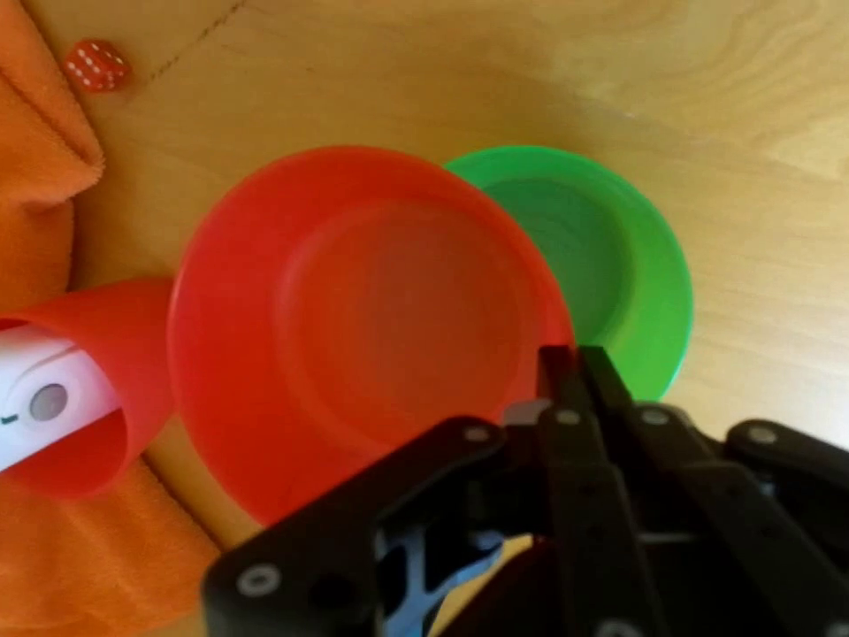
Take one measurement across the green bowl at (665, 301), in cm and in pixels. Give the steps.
Real size ≈ 9.7 cm
Opposite edges: (520, 146), (682, 362)
Size in the image = √((682 − 520)² + (362 − 146)²) = 270 px
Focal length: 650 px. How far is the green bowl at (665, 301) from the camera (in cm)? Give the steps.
Depth = focal length × real size ÷ size in the image = 650 × 9.7 ÷ 270 = 23.4 cm
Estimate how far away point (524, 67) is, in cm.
24.7
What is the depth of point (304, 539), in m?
0.092
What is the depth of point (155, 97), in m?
0.278
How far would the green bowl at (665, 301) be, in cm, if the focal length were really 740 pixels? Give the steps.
Depth = focal length × real size ÷ size in the image = 740 × 9.7 ÷ 270 = 26.6 cm
